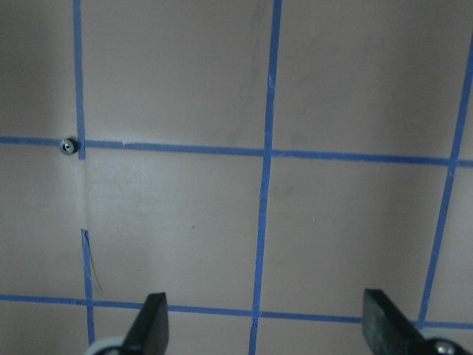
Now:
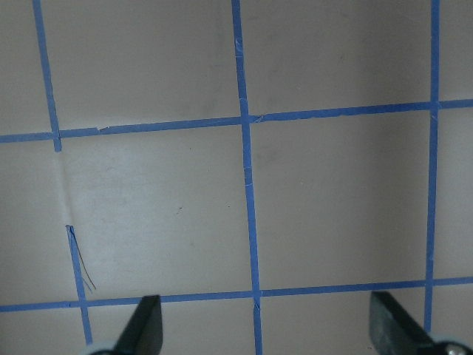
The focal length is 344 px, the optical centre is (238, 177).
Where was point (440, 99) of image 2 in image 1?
[459, 157]
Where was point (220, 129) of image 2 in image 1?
[242, 158]
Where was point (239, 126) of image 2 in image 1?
[261, 158]
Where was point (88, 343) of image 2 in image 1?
[90, 341]
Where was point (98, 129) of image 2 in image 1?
[123, 143]
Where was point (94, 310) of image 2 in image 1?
[99, 311]
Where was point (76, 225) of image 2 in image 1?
[91, 231]
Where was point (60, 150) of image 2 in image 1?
[83, 158]
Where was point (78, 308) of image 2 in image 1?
[84, 307]
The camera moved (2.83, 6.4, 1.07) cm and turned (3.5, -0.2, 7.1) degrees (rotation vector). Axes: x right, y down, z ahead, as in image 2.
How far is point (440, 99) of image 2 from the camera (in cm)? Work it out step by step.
Match in image 1: (459, 157)
Lens distortion: small
Without the rotation = (459, 157) rotated by (-3.5, 0.2, -7.1) degrees = (457, 151)
Disparity in y = 151 − 99 = 52 px
Pixels from centre = 151 − 177 = -26 px
Depth = (focal length × move down − pixels from centre × move ahead) / disparity = (344 × 6.4 − (-26) × 1.07) / 52 = (2201.6 − (-27.82)) / 52 = 2229.42 / 52 = 42.9 cm
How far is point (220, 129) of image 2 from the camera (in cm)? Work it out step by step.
Match in image 1: (242, 158)
Lens distortion: small
Without the rotation = (242, 158) rotated by (-3.5, 0.2, -7.1) degrees = (242, 179)
Disparity in y = 179 − 129 = 50 px
Pixels from centre = 179 − 177 = 2 px
Depth = (focal length × move down − pixels from centre × move ahead) / disparity = (344 × 6.4 − 2 × 1.07) / 50 = (2201.6 − 2.14) / 50 = 2199.46 / 50 = 44.0 cm
